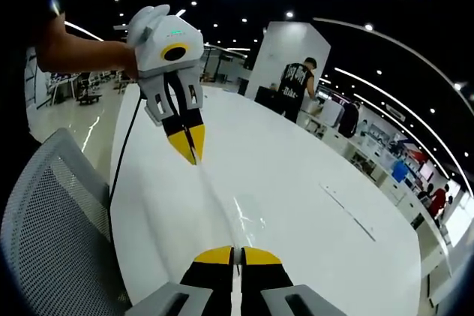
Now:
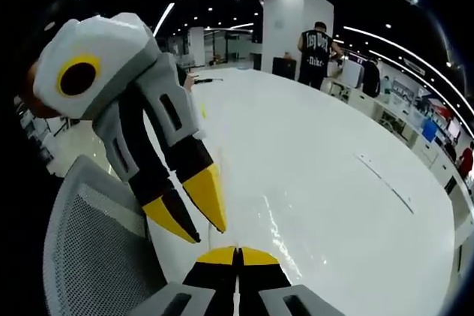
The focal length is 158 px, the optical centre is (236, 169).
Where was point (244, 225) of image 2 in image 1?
[209, 234]
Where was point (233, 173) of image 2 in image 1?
[204, 184]
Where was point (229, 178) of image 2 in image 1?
[199, 188]
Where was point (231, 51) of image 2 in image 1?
[221, 72]
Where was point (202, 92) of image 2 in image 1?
hidden
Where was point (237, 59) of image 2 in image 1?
[224, 81]
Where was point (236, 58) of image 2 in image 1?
[224, 80]
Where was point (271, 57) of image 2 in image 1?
[257, 85]
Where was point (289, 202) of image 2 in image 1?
[255, 218]
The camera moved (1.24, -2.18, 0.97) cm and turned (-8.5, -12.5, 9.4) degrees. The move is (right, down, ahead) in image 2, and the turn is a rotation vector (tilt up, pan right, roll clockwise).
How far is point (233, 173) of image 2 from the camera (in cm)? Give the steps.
Same point in image 1: (204, 184)
Lens distortion: small
With the camera's turn undone = (204, 184) rotated by (8.5, 12.5, -9.4) degrees = (240, 163)
Parallax in y = 163 - 173 = -10 px
Pixels from centre = 163 - 169 = -6 px
Depth = (focal length * move down - pixels from centre * move ahead) / parallax = (158 * (-2.18) - (-6) * 0.97) / (-10) = (-344.44 - (-5.82)) / (-10) = -338.62 / (-10) = 33.9 cm
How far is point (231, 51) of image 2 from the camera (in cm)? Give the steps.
Same point in image 1: (221, 72)
Lens distortion: too large to triangulate
Depth ~ 438.4 cm
